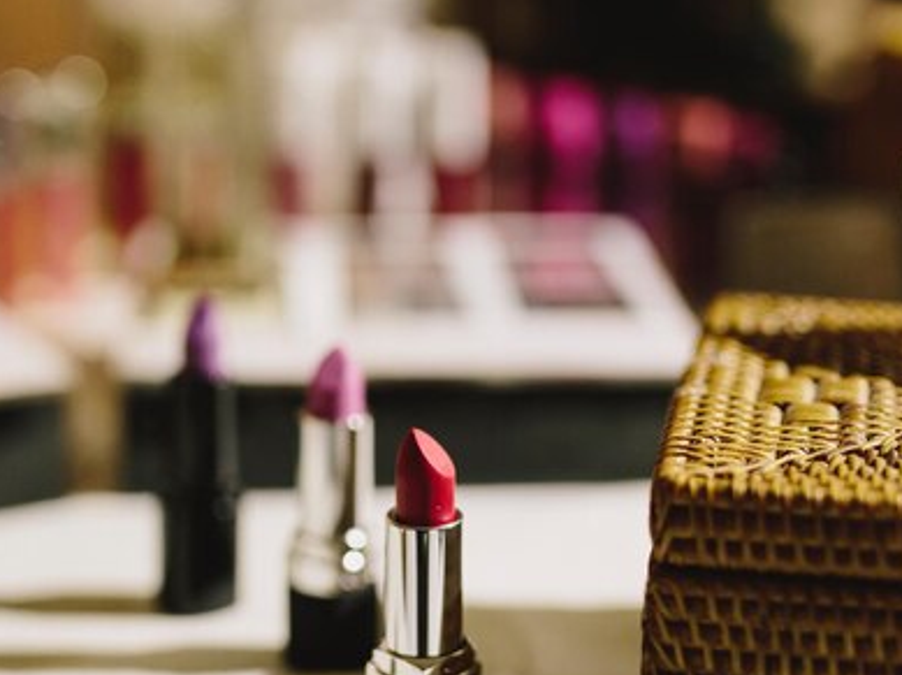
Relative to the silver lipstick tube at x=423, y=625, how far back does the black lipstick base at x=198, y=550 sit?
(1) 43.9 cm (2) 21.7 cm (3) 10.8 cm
3
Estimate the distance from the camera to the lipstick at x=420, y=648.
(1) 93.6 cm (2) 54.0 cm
2
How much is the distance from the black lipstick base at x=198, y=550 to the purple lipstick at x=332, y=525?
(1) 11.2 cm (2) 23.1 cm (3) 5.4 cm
3
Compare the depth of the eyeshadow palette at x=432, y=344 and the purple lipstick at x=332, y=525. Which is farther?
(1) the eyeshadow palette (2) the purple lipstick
1
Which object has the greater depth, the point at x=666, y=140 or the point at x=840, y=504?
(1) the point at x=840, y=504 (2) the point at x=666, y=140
2
